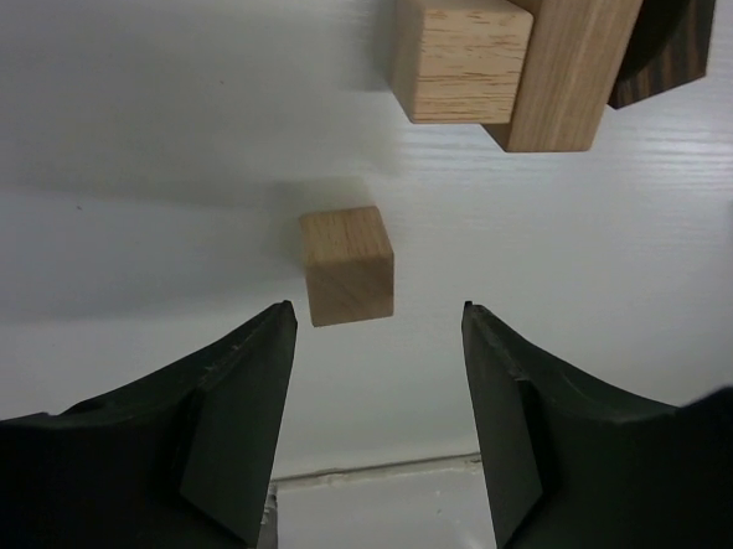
Is the dark block at (x=672, y=16) to the left or right of the gripper in the image?
(A) right
(B) left
Answer:
(A)
As pictured, are the gripper fingers to the left or the right of the tan cube at (x=462, y=53)?
(A) left
(B) right
Answer:
(A)
Is the tan bar at (x=574, y=47) outside the sphere of radius 0.04 meters centered on the gripper fingertips?
(A) No
(B) Yes
Answer:
(B)
